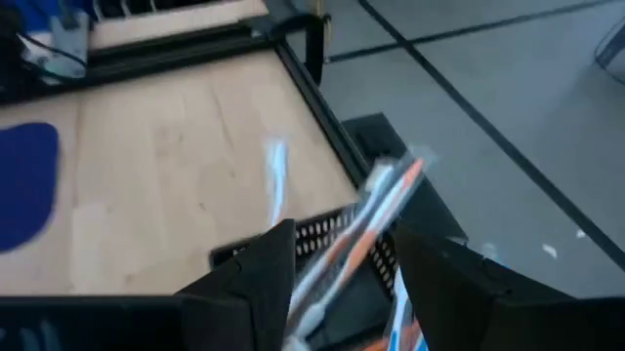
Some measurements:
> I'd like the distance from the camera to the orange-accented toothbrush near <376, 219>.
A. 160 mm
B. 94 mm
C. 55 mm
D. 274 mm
D
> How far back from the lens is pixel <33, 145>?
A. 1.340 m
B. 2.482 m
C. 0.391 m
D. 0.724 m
C
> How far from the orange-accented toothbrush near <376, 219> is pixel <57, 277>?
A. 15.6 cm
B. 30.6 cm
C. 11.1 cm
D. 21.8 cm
B
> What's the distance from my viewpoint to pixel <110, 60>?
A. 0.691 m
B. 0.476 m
B
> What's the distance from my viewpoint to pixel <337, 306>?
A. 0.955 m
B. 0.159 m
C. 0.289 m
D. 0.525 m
C
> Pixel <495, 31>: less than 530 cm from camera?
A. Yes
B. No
A
